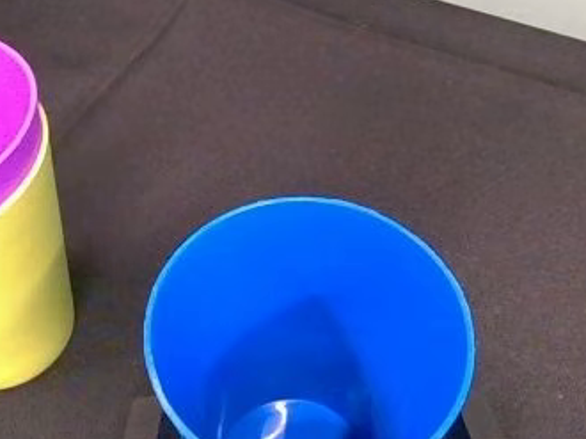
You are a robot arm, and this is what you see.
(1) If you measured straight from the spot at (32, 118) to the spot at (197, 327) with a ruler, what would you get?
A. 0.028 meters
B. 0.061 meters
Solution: B. 0.061 meters
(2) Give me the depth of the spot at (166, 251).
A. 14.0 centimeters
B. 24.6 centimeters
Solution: B. 24.6 centimeters
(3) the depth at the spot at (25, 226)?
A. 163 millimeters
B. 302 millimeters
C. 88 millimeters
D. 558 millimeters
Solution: A. 163 millimeters
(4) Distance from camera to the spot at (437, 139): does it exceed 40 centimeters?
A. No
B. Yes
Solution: A. No
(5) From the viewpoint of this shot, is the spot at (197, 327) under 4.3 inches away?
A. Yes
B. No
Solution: B. No
